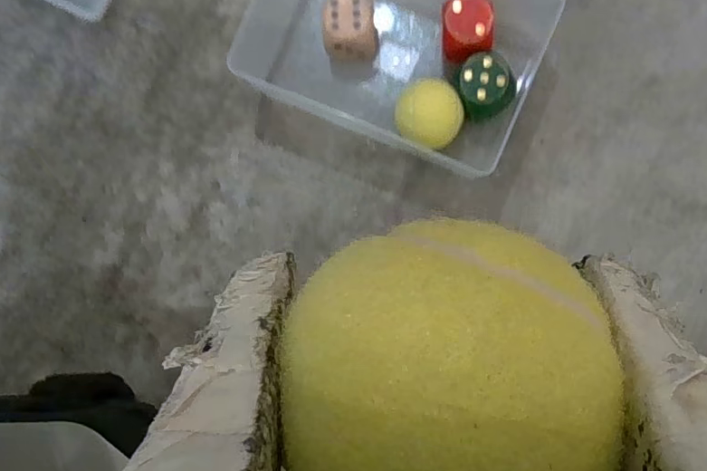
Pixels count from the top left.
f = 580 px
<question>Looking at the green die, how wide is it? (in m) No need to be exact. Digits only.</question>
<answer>0.05</answer>
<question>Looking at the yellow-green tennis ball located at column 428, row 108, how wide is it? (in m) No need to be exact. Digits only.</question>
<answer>0.06</answer>
